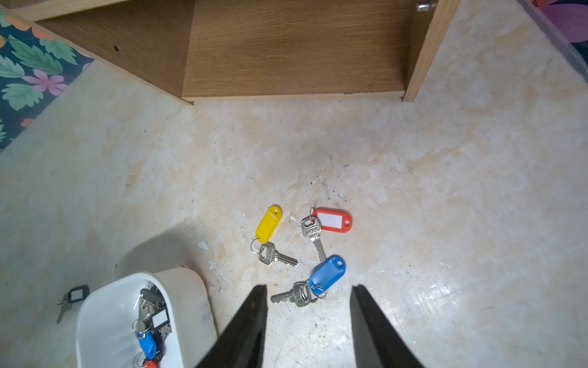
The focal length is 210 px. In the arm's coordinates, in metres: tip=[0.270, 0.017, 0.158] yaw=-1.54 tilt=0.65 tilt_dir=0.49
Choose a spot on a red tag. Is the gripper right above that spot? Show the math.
Red tag: pixel (335, 220)
Where the gripper would land: (342, 242)
Offset right in the picture ≈ -0.007 m
Offset up in the picture ≈ 0.024 m
Picture right, in the arm's axes = (cos(yaw), sin(yaw)) = (cos(-1.54), sin(-1.54)) = (0.031, -1.000)
Picture up, in the arm's axes = (-sin(yaw), cos(yaw)) = (1.000, 0.031)
Move = offset right × picture right + offset up × picture up = -0.007 × (0.031, -1.000) + 0.024 × (1.000, 0.031) = (0.024, 0.008) m
New position = tip + move = (0.270, 0.017) + (0.024, 0.008) = (0.294, 0.025) m
Distance to move = √(0.024² + 0.008²) = 0.025 m
Lined up (within 0.02 m)? 0.025 ≥ 0.02, so no
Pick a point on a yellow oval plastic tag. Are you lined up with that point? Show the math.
Yellow oval plastic tag: pixel (272, 217)
Where the gripper would land: (342, 242)
Offset right in the picture ≈ -0.088 m
Offset up in the picture ≈ 0.025 m
Picture right, in the arm's axes = (cos(yaw), sin(yaw)) = (cos(-1.54), sin(-1.54)) = (0.031, -1.000)
Picture up, in the arm's axes = (-sin(yaw), cos(yaw)) = (1.000, 0.031)
Move = offset right × picture right + offset up × picture up = -0.088 × (0.031, -1.000) + 0.025 × (1.000, 0.031) = (0.022, 0.089) m
New position = tip + move = (0.270, 0.017) + (0.022, 0.089) = (0.292, 0.106) m
Distance to move = √(0.022² + 0.089²) = 0.092 m
Lined up (within 0.02 m)? 0.092 ≥ 0.02, so no
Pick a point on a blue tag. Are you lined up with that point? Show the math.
Blue tag: pixel (331, 270)
Where the gripper would land: (342, 242)
Offset right in the picture ≈ -0.013 m
Offset up in the picture ≈ -0.029 m
Picture right, in the arm's axes = (cos(yaw), sin(yaw)) = (cos(-1.54), sin(-1.54)) = (0.031, -1.000)
Picture up, in the arm's axes = (-sin(yaw), cos(yaw)) = (1.000, 0.031)
Move = offset right × picture right + offset up × picture up = -0.013 × (0.031, -1.000) + (-0.029) × (1.000, 0.031) = (-0.029, 0.012) m
New position = tip + move = (0.270, 0.017) + (-0.029, 0.012) = (0.241, 0.029) m
Distance to move = √((-0.029)² + 0.012²) = 0.031 m
Lined up (within 0.02 m)? 0.031 ≥ 0.02, so no
